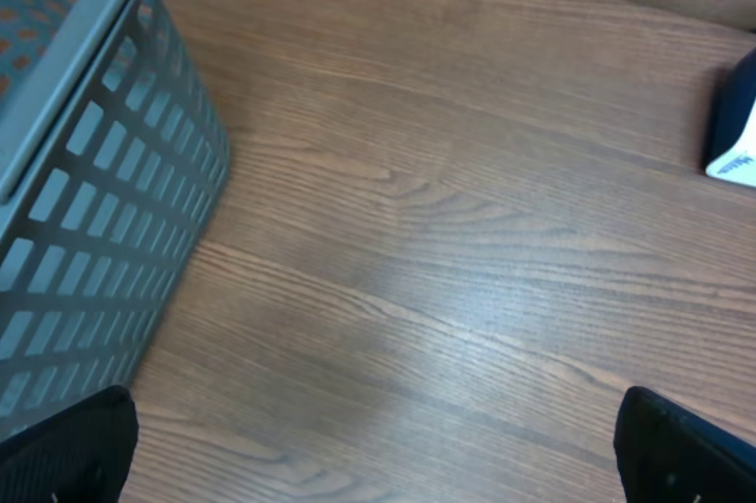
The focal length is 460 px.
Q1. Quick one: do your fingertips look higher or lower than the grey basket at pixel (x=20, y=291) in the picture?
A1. The fingertips are lower in the picture.

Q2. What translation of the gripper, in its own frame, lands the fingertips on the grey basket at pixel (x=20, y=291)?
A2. Move the gripper 16.7cm left, 4.1cm down and 11.6cm forward.

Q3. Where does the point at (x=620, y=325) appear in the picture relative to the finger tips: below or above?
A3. In the picture, the point at (x=620, y=325) is above the finger tips.

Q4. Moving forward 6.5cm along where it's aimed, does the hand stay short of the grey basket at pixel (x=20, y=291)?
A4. Yes

